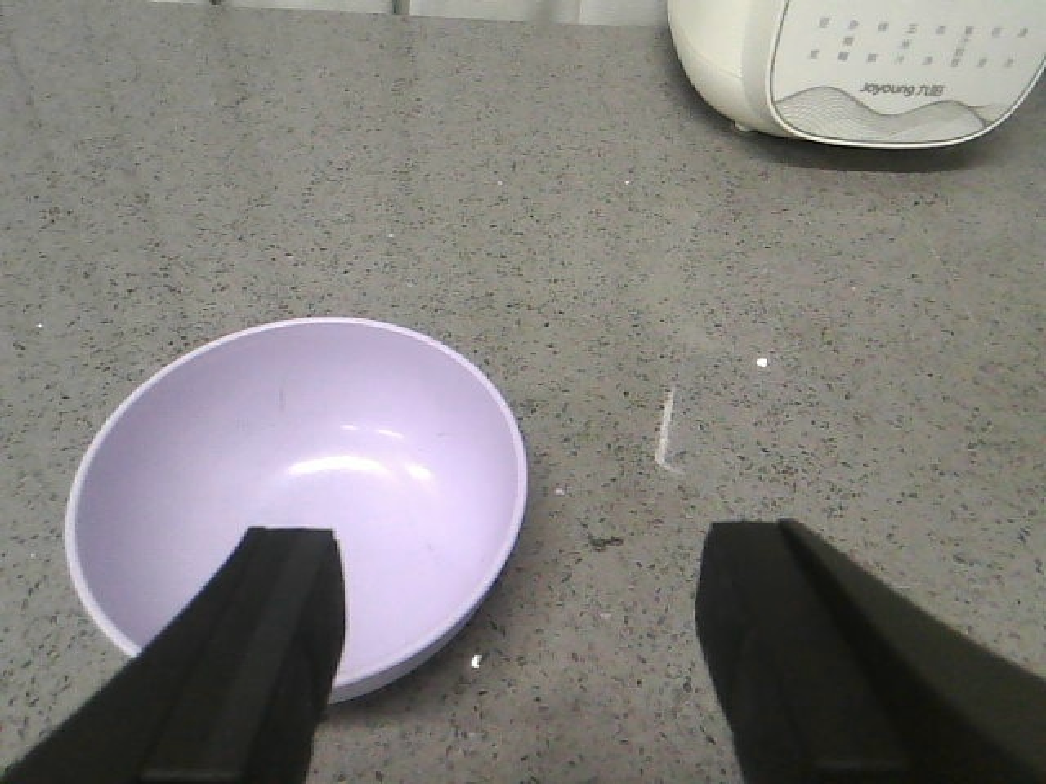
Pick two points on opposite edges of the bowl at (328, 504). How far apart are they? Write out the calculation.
Real span ~ 13.4 cm
Edge pixels: (88, 450), (512, 546)
Apparent span = sqrt((512 - 88)**2 + (546 - 450)**2) = 435 px
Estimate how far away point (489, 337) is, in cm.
37.7
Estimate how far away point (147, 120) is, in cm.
48.7
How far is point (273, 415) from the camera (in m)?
0.300
